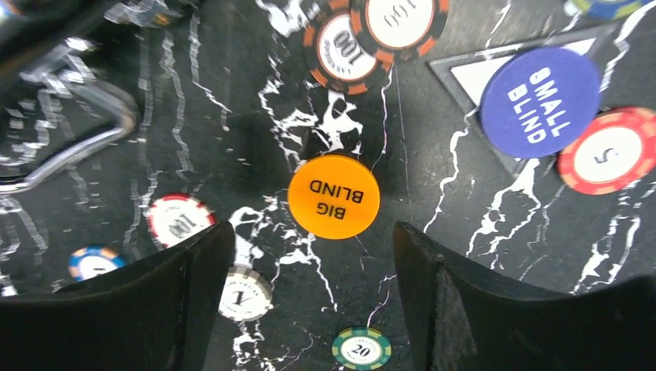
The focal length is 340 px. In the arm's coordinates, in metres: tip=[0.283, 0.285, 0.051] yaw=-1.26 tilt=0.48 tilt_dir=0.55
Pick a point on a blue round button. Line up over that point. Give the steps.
Blue round button: at (541, 102)
Going straight down, the gripper lands at: (319, 202)
Error right in the picture ≈ 0.096 m
Error up in the picture ≈ 0.053 m
Picture right, in the arm's axes = (cos(yaw), sin(yaw)) = (cos(-1.26), sin(-1.26)) = (0.306, -0.952)
Picture up, in the arm's axes = (-sin(yaw), cos(yaw)) = (0.952, 0.306)
Move = error right · picture right + error up · picture up = 0.096 · (0.306, -0.952) + 0.053 · (0.952, 0.306) = (0.080, -0.075) m
Target = tip + move = (0.283, 0.285) + (0.080, -0.075) = (0.363, 0.210) m
Distance to move = √(0.080² + (-0.075)²) = 0.110 m
Lined up to begin with (within 0.02 m)? 0.110 ≥ 0.02, so no
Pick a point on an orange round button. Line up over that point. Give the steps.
Orange round button: at (333, 199)
Going straight down, the gripper lands at: (319, 202)
Error right in the picture ≈ 0.007 m
Error up in the picture ≈ 0.002 m
Picture right, in the arm's axes = (cos(yaw), sin(yaw)) = (cos(-1.26), sin(-1.26)) = (0.306, -0.952)
Picture up, in the arm's axes = (-sin(yaw), cos(yaw)) = (0.952, 0.306)
Move = error right · picture right + error up · picture up = 0.007 · (0.306, -0.952) + 0.002 · (0.952, 0.306) = (0.004, -0.006) m
Target = tip + move = (0.283, 0.285) + (0.004, -0.006) = (0.287, 0.279) m
Distance to move = √(0.004² + (-0.006)²) = 0.007 m
Lined up to begin with (within 0.02 m)? 0.007 < 0.02, so yes
